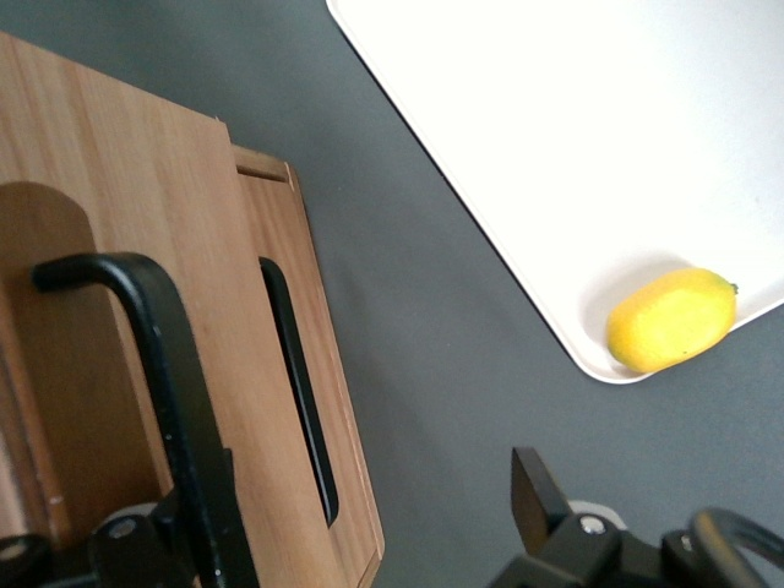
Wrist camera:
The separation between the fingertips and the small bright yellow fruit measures 9.0 inches.
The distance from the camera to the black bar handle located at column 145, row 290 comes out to 4.1 inches.
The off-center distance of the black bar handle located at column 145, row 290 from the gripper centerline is 1.8 inches to the left.
